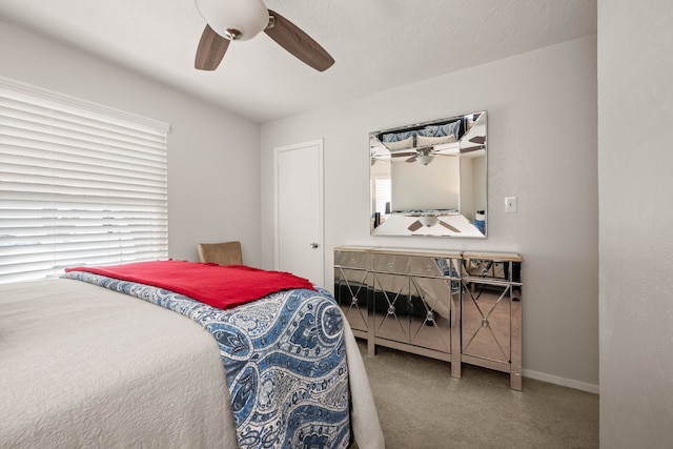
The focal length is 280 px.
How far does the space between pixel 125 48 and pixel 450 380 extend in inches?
141

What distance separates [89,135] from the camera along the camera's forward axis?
2.30 meters

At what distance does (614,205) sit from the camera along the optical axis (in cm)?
75

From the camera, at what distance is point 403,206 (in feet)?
9.13

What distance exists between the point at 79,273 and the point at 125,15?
1.68 m

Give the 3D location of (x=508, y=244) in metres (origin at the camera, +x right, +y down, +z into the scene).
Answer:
(1.41, 0.16, 2.30)

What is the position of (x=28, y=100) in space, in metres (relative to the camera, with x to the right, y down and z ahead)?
(-2.20, -0.89, 2.01)

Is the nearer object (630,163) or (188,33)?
(630,163)

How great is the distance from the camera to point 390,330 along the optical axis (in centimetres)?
250

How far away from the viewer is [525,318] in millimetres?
2244

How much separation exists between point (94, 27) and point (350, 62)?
1.84 metres

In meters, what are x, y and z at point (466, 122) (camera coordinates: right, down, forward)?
(1.13, -0.88, 2.44)

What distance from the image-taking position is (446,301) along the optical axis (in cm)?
224

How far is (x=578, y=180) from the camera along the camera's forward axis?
6.77 feet

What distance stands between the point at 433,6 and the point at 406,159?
4.04 feet

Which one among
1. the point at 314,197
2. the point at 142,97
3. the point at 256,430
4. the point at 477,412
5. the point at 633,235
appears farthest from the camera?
the point at 314,197

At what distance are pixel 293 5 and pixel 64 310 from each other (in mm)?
1984

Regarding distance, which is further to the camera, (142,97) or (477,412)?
(142,97)

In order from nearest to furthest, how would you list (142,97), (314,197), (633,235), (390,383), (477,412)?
(633,235)
(477,412)
(390,383)
(142,97)
(314,197)

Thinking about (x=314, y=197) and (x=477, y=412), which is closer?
(x=477, y=412)

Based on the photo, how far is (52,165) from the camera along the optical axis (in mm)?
2104

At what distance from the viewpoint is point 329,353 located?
3.98 feet

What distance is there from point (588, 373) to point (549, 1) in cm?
252
